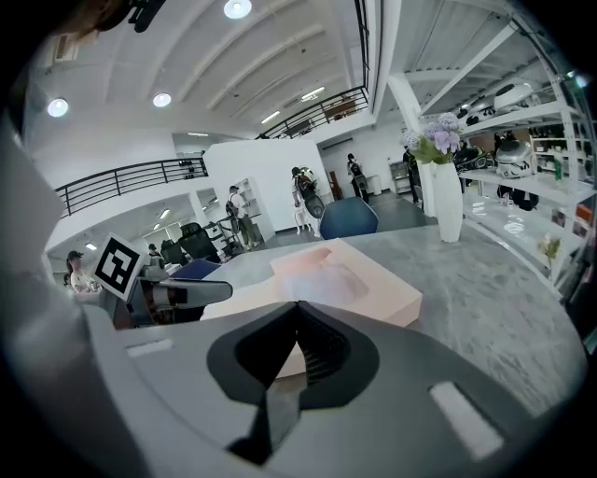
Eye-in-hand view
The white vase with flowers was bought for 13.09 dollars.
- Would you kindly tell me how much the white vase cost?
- Sorry, the photo can't show its price.
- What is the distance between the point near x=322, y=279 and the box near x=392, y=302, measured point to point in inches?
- About 7.8 in
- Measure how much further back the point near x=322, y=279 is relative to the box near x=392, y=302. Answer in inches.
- About 7.3 in
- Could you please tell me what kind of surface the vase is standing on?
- A grey tabletop
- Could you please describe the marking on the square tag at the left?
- A blocky black-and-white pattern
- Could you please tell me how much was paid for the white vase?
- 13.09 dollars
